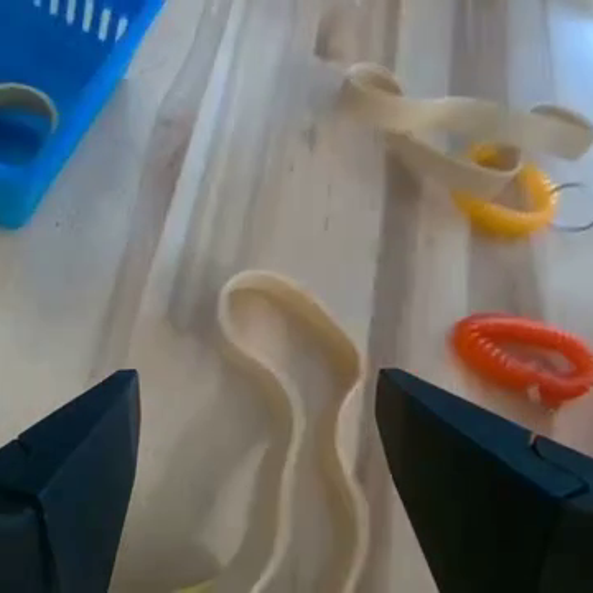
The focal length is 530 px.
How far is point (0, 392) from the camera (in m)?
0.16
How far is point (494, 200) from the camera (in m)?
0.25
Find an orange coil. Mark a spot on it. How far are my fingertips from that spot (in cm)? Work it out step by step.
Where the fingertips would meet: pixel (271, 386), depth ~ 10.9 cm
Orange coil: pixel (524, 350), depth ~ 22.1 cm
Forward = object depth - fingertip depth = 22.1 - 10.9 = 11.2 cm
Right of the fingertips ~ 11.7 cm
Down from the fingertips ~ 0.4 cm
Straight-line distance = sqrt(forward**2 + right**2 + down**2) = sqrt(11.2**2 + 11.7**2 + 0.4**2) = 16.2 cm
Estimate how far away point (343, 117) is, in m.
0.25
